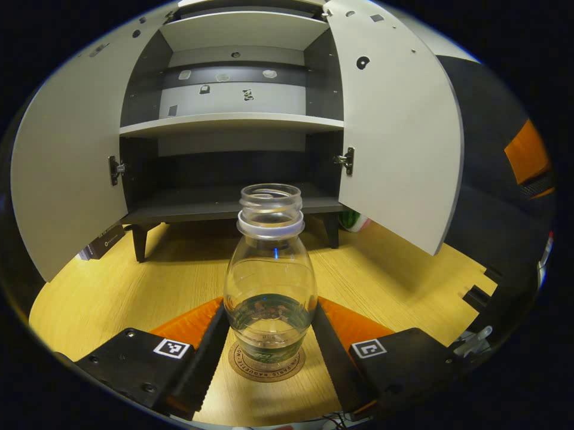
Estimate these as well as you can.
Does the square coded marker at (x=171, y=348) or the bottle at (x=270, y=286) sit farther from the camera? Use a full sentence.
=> Between the square coded marker at (x=171, y=348) and the bottle at (x=270, y=286), the more distant from the lens is the bottle.
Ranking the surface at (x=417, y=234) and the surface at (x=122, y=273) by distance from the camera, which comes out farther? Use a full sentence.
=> Of the surface at (x=417, y=234) and the surface at (x=122, y=273), the one farther from the camera is the surface at (x=122, y=273).
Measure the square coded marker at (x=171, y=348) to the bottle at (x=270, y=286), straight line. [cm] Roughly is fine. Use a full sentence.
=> From the square coded marker at (x=171, y=348) to the bottle at (x=270, y=286) it is 7 cm.
